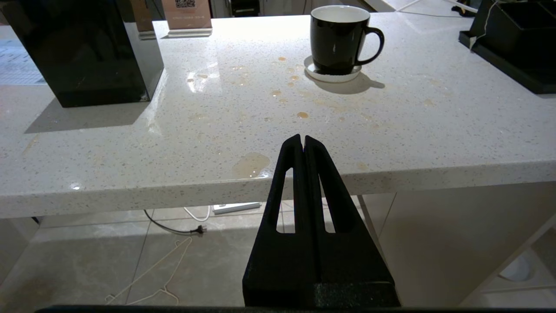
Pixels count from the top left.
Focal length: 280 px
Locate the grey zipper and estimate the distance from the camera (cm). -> This image doesn't seem to have a grey zipper in it.
